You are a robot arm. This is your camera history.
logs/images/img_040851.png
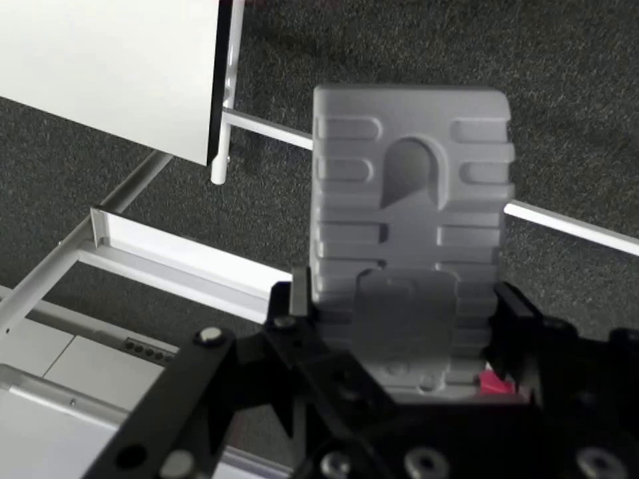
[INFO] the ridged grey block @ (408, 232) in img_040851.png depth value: 13.7 centimetres.
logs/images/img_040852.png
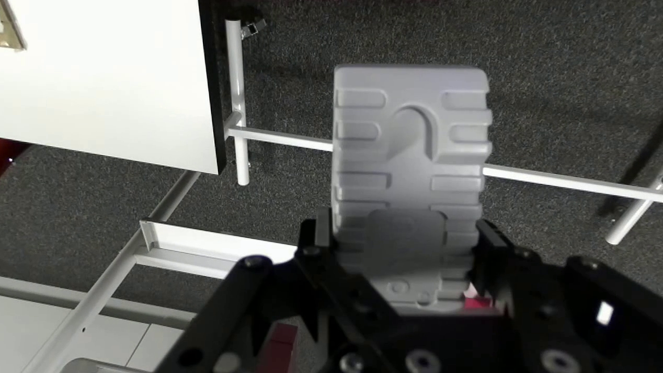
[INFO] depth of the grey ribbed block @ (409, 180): 13.6 centimetres.
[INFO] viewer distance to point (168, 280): 189.5 centimetres.
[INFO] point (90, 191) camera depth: 156.1 centimetres.
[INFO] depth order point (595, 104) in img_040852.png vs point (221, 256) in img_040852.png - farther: Point (595, 104) in img_040852.png.
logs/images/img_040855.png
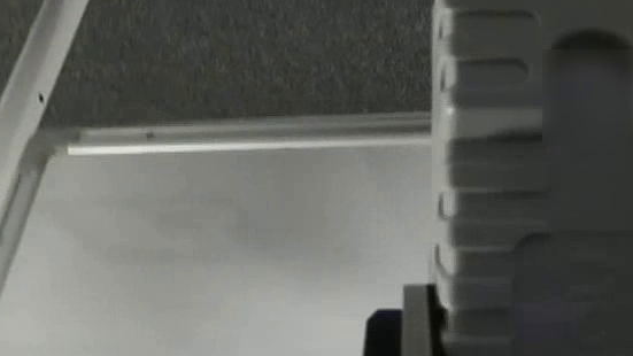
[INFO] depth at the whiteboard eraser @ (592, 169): 13.4 centimetres.
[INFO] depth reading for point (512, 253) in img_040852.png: 12.7 centimetres.
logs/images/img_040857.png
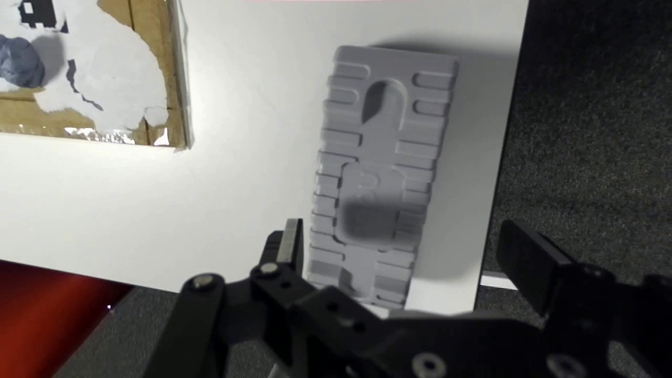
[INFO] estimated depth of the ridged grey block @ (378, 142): 15.8 centimetres.
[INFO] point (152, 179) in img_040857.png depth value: 25.9 centimetres.
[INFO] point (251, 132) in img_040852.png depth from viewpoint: 100.2 centimetres.
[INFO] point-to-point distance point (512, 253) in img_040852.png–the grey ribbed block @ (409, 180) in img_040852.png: 4.4 centimetres.
